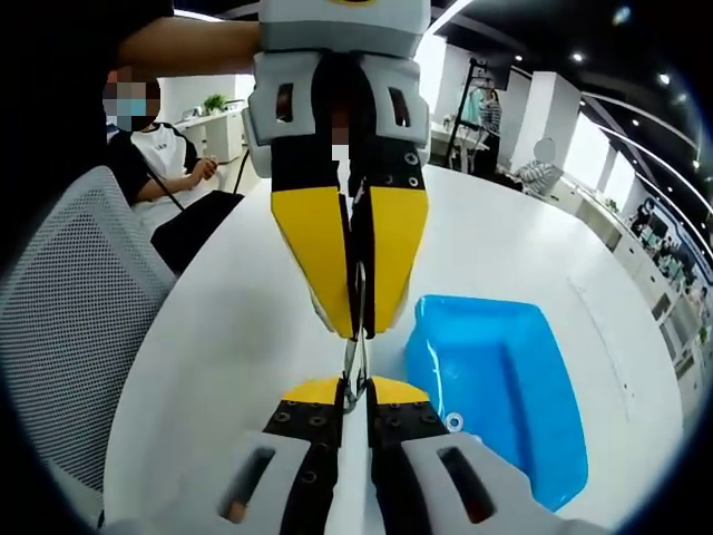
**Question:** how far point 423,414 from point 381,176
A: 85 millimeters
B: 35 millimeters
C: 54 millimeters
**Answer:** A

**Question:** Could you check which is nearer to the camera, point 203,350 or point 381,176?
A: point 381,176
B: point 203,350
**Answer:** A

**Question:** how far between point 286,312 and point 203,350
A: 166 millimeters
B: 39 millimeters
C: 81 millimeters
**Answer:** C

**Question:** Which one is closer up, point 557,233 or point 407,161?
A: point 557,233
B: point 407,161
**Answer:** B

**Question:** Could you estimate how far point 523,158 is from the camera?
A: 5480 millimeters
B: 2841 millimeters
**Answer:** B

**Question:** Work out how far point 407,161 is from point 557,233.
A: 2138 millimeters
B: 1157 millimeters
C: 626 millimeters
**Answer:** C

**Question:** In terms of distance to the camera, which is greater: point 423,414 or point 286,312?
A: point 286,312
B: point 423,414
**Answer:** A

